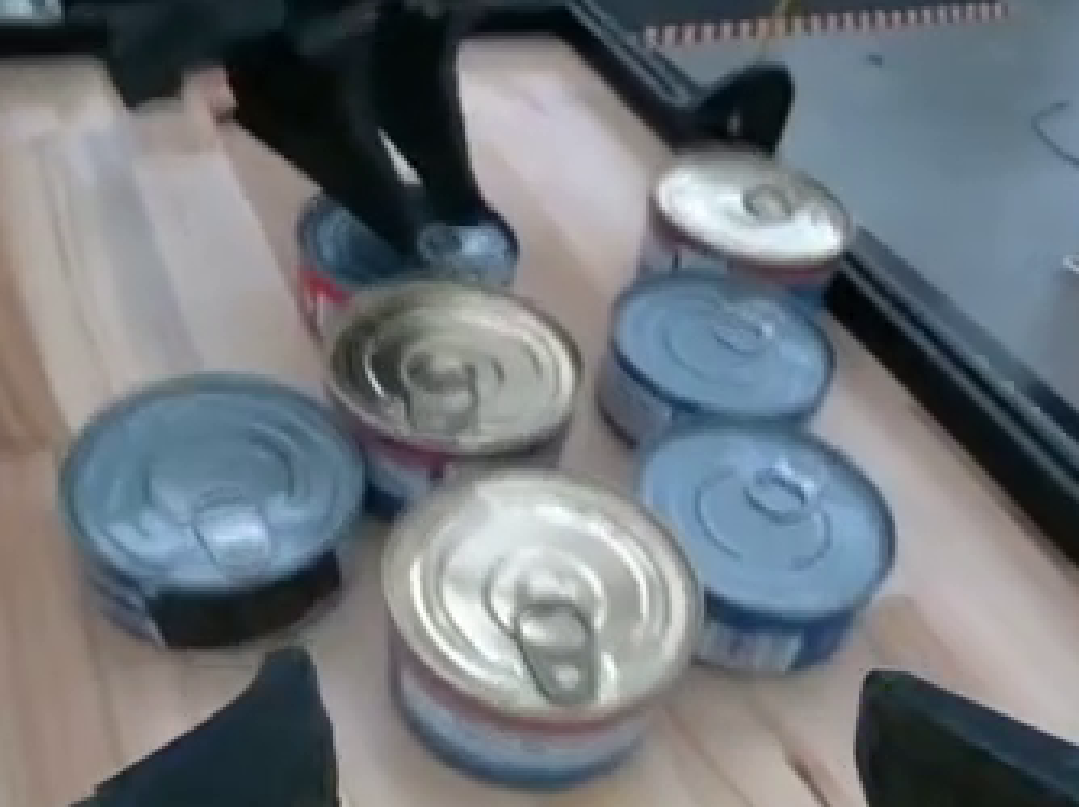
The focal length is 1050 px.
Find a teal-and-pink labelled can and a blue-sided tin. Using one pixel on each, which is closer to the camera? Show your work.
Teal-and-pink labelled can: pixel (744, 217), depth ≈ 43.3 cm
Blue-sided tin: pixel (214, 463), depth ≈ 31.1 cm
Depths: 31.1 < 43.3
Answer: blue-sided tin
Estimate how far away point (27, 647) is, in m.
0.29
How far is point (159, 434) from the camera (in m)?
0.31
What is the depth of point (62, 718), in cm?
28.0
